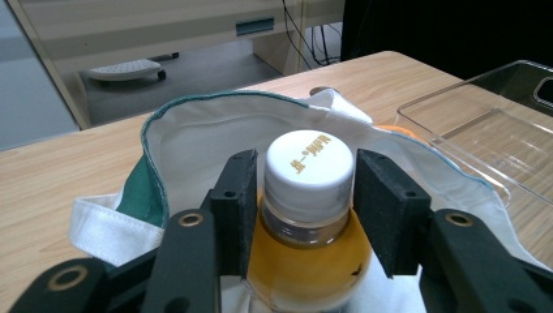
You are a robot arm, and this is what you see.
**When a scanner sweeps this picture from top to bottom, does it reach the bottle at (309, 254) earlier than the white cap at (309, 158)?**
no

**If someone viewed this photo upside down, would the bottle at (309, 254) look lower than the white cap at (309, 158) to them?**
no

